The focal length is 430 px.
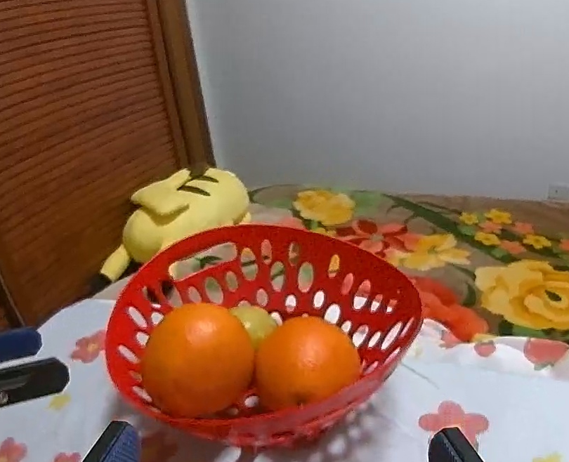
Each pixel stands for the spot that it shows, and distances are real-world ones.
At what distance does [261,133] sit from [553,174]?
4.988 ft

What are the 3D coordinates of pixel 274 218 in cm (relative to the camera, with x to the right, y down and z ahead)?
(-3.1, -4.0, 133.5)

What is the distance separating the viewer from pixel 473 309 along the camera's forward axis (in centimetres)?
84.6

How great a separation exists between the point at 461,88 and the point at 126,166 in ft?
4.929

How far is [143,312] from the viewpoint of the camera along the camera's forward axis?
0.353 metres

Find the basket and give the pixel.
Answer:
[149, 295]

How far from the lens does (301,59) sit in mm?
2055

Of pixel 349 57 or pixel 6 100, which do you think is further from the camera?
pixel 349 57

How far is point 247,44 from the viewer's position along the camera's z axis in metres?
2.116

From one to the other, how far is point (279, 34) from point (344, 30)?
0.331m

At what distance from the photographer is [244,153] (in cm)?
243.7

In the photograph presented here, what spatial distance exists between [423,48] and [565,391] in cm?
184.9

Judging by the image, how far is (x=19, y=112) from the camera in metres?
0.800

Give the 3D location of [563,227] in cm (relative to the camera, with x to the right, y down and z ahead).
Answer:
(82.6, -4.5, 110.3)

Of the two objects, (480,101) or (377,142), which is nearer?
(480,101)

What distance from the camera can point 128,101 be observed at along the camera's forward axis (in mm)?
1124

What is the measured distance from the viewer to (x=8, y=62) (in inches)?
29.69

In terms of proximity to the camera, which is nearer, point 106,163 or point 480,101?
point 106,163
